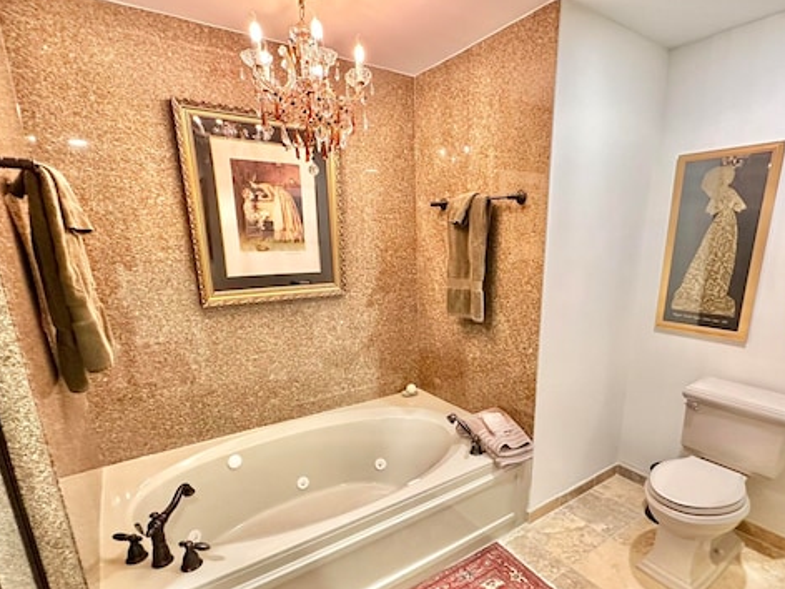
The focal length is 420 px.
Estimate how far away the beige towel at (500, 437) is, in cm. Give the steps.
Edges: (479, 411), (522, 462)
Physical size ~ 32.1 cm
Size in the image = sqrt((522 - 479)**2 + (462 - 411)**2) = 67 px
Distance from the camera = focal length * physical size / size in the image = 420 * 32.1 / 67 = 201.2 cm
